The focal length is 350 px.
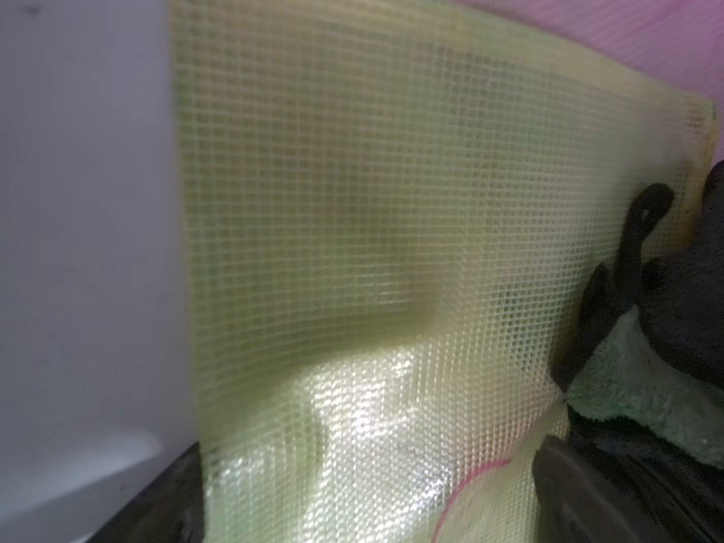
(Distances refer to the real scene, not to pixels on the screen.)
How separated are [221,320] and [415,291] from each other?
54 mm

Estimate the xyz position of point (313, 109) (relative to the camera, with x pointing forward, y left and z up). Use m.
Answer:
(0.083, 0.011, 0.036)

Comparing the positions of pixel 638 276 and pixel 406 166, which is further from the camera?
pixel 638 276

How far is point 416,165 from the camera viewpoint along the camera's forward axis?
9.6 cm

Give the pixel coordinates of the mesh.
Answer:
[370,219]

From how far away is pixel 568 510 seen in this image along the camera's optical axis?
0.079 metres

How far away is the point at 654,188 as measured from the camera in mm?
137

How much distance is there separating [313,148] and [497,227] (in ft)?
0.212

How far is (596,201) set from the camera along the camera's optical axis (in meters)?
0.129

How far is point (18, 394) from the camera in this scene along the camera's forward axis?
7.1 cm

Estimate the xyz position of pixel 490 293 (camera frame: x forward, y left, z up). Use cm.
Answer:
(12.0, -4.5, -0.7)

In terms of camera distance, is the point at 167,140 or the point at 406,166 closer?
the point at 167,140

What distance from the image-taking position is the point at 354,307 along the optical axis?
3.95 inches

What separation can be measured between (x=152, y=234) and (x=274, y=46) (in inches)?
1.80

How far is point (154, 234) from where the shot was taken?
73 millimetres

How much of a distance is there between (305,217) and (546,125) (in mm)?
82

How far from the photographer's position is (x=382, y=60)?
84 mm

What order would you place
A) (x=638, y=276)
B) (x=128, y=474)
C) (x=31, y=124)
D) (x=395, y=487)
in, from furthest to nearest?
1. (x=638, y=276)
2. (x=395, y=487)
3. (x=128, y=474)
4. (x=31, y=124)
